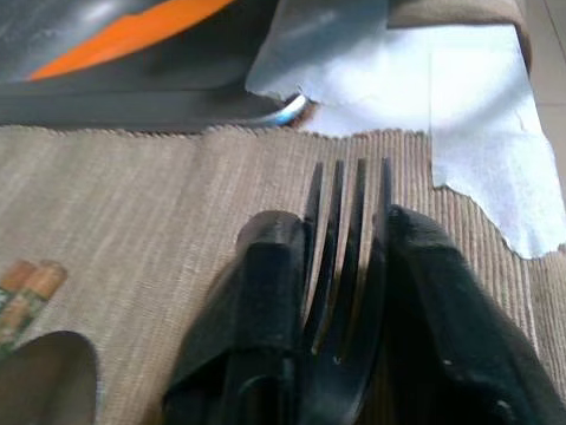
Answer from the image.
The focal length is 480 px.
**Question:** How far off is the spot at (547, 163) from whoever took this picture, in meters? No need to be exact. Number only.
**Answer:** 0.12

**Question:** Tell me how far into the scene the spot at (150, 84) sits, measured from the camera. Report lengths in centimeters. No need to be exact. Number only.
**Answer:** 18

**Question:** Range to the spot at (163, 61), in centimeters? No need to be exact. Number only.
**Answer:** 19

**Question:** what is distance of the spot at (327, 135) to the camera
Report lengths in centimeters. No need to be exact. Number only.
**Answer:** 14

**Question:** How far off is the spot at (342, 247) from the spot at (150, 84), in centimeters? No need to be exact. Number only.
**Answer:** 10

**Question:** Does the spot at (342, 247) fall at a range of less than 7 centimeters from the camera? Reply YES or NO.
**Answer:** NO.

